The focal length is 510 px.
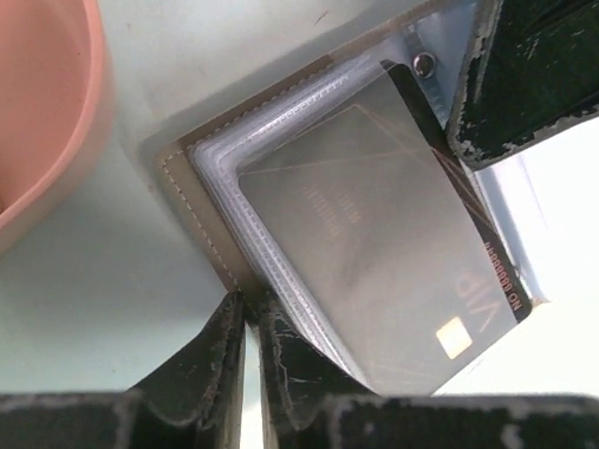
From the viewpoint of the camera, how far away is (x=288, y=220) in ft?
0.438

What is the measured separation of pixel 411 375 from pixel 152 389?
0.299 feet

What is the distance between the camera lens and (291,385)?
80 mm

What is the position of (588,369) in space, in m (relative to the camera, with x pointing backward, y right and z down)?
(-0.187, 0.102, 0.052)

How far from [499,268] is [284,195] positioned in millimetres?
70

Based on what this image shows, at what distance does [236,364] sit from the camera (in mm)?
108

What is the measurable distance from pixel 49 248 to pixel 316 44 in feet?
0.319

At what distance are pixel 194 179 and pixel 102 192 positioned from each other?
0.087ft

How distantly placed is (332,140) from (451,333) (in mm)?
67

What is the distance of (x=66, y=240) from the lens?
0.453 feet

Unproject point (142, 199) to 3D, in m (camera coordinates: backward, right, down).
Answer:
(-0.143, -0.045, -0.007)

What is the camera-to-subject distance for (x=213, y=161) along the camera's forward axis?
0.130 m

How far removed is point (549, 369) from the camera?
0.183 metres

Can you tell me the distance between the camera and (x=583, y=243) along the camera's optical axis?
159mm

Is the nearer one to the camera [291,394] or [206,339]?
[291,394]

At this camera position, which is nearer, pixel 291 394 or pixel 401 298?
pixel 291 394

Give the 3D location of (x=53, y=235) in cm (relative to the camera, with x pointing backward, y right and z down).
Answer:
(-13.7, -6.9, 0.3)

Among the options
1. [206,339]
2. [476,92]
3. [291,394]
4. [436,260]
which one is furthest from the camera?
[436,260]

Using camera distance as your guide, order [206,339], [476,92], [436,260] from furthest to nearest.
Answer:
[436,260]
[476,92]
[206,339]

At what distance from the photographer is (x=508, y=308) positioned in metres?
0.158

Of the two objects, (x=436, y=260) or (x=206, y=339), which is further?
(x=436, y=260)

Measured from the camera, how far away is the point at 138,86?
14.0 centimetres
